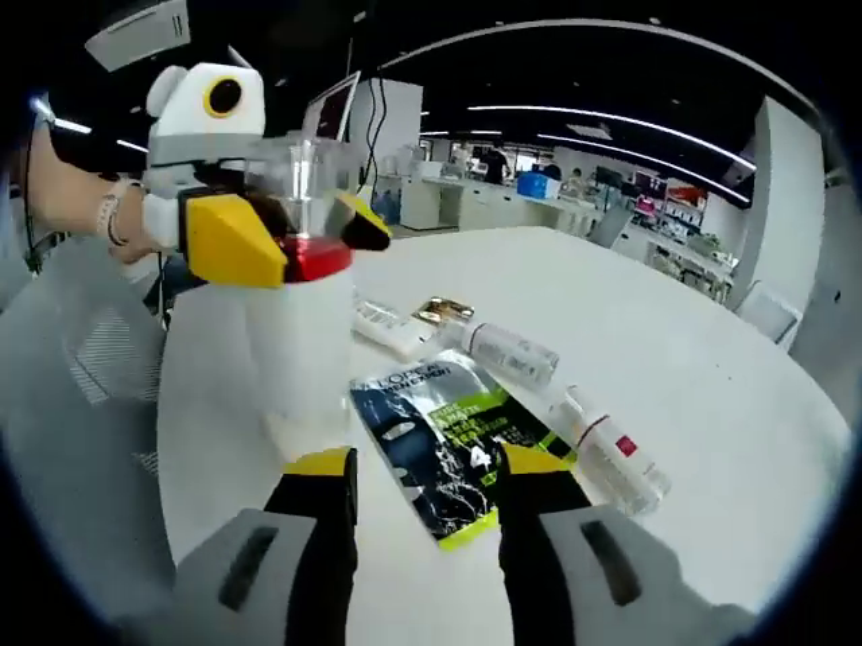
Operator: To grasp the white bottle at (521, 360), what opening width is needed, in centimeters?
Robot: ~3.4 centimeters
